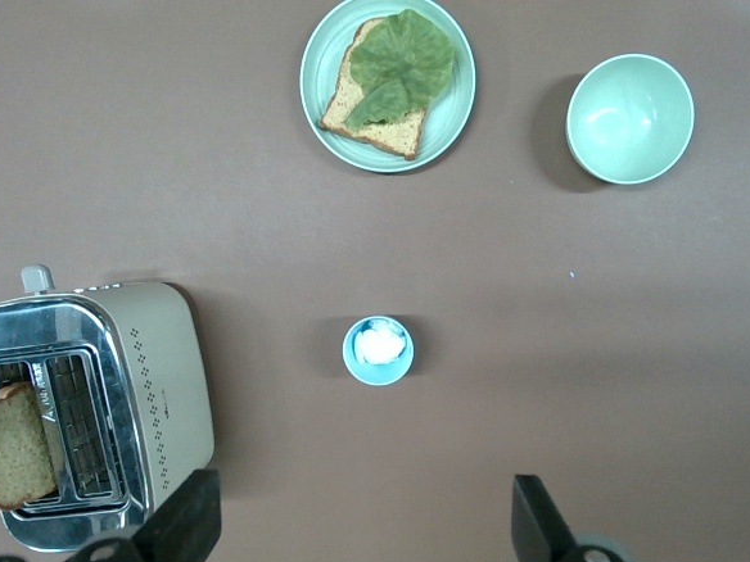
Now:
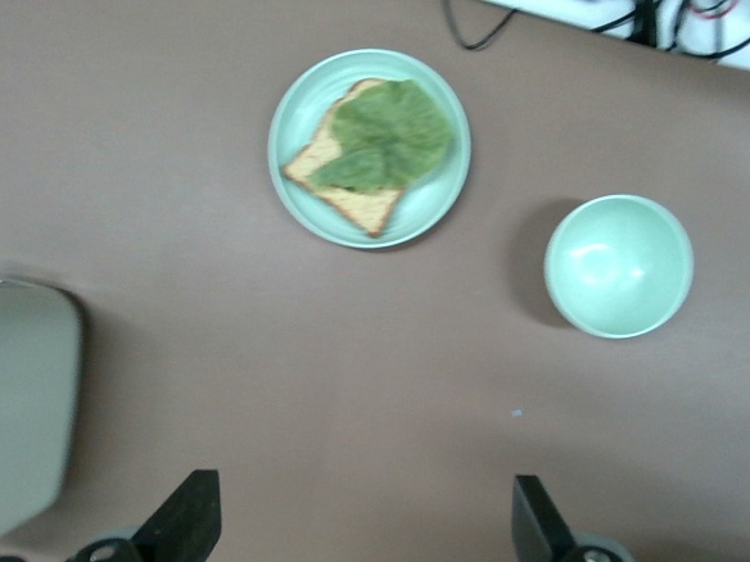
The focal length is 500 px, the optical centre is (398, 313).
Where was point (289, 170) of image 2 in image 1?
[325, 121]
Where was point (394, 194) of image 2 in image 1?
[420, 116]
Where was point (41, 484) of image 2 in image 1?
[204, 438]
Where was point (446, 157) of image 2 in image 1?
[456, 69]
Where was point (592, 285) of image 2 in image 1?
[610, 145]
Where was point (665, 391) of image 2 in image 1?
[695, 220]
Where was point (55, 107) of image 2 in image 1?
[108, 127]
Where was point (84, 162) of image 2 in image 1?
[147, 168]
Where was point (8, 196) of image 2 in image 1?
[94, 217]
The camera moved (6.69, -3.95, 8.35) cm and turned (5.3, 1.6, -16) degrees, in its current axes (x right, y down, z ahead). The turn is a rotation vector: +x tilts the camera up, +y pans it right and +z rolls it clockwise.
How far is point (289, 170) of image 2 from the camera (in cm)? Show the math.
Match in image 1: (325, 121)
Lens distortion: small
Without the rotation = (325, 121) rotated by (-5.3, -1.6, 16) degrees = (361, 157)
Shift in x = 361 - 289 = 72 px
Pixels from centre = 361 - 398 = -37 px
Depth = (focal length * move right - pixels from centre * move ahead) / shift = (500 * 6.69 - (-37) * 8.35) / 72 = (3345 - (-308.95)) / 72 = 3653.95 / 72 = 50.7 cm
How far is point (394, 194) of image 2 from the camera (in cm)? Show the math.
Match in image 1: (420, 116)
Lens distortion: small
Without the rotation = (420, 116) rotated by (-5.3, -1.6, 16) degrees = (451, 179)
Shift in x = 451 - 394 = 57 px
Pixels from centre = 451 - 398 = 53 px
Depth = (focal length * move right - pixels from centre * move ahead) / shift = (500 * 6.69 - 53 * 8.35) / 57 = (3345 - 442.55) / 57 = 2902.45 / 57 = 50.9 cm
